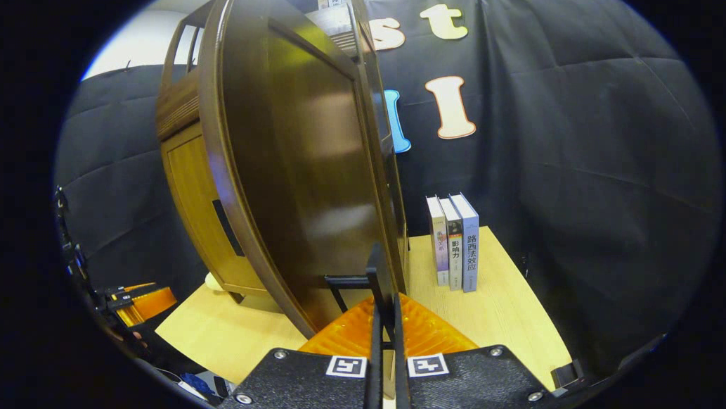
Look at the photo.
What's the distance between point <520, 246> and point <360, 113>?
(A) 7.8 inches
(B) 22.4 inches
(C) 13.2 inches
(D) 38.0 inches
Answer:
(D)
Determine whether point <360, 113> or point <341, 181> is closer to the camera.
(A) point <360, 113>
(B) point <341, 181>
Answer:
(B)
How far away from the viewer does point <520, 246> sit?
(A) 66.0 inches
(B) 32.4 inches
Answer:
(B)
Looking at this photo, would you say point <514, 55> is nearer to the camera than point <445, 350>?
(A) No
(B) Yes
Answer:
(A)
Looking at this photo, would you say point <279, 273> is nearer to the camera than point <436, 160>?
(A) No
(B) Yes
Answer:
(B)
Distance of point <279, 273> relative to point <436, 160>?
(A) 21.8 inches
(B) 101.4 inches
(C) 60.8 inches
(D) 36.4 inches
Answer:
(D)
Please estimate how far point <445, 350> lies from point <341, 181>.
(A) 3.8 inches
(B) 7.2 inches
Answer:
(B)
